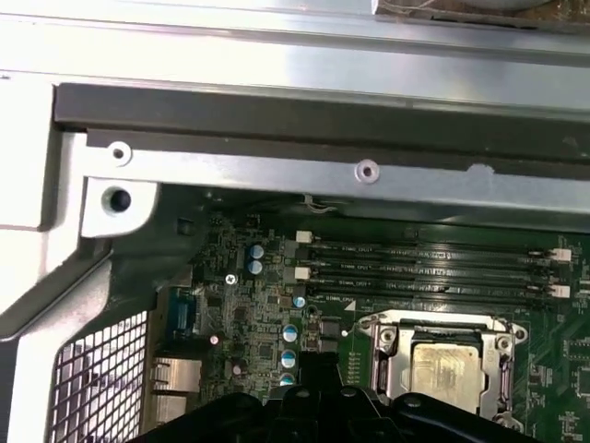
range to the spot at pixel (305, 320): 8.6 inches
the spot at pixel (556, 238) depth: 8.7 inches
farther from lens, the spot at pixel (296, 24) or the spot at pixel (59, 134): The spot at pixel (296, 24)
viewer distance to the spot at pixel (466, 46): 10.0 inches
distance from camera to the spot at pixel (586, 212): 2.9 inches
